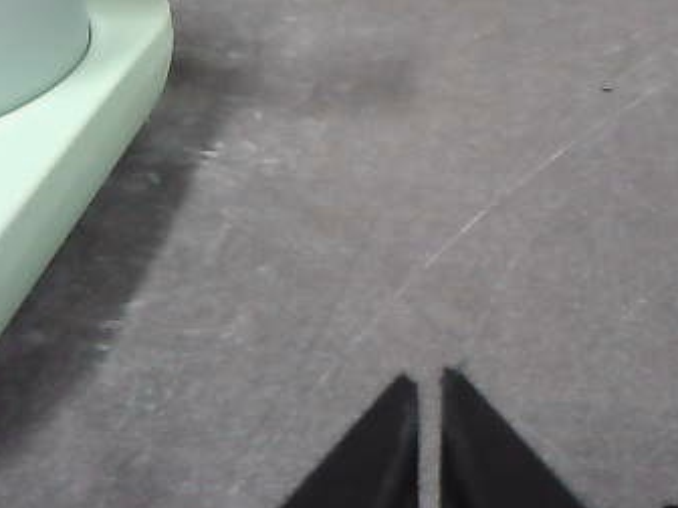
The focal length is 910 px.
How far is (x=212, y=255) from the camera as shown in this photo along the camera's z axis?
0.336 metres

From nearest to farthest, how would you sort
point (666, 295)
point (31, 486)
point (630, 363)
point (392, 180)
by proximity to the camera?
point (31, 486) → point (630, 363) → point (666, 295) → point (392, 180)

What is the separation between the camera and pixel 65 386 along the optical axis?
287 millimetres

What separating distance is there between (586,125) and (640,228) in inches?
3.16

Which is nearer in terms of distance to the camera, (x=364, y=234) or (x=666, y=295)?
(x=666, y=295)

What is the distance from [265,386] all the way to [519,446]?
0.631 feet

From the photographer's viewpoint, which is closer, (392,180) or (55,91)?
(55,91)

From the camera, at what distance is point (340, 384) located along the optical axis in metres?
0.286

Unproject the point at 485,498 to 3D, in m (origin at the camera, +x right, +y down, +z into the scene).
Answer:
(0.014, 0.023, 0.088)

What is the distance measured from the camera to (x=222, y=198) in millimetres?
364

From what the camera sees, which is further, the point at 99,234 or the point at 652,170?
the point at 652,170

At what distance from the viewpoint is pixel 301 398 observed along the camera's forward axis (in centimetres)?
28.2

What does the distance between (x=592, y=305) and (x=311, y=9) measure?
275mm

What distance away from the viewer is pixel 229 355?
0.971 ft

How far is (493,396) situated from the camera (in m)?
0.281

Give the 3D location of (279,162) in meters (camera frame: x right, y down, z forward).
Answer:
(-0.025, -0.039, 0.386)

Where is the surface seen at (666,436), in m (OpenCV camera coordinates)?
(0.097, 0.054, 0.267)

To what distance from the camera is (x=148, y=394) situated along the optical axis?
0.932 ft

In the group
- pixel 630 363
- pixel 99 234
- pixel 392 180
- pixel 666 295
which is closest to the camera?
pixel 630 363

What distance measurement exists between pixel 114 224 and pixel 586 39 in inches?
11.00

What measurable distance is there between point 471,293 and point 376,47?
20.1 cm

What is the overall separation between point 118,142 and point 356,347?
4.56 inches

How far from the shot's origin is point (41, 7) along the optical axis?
30.5 cm
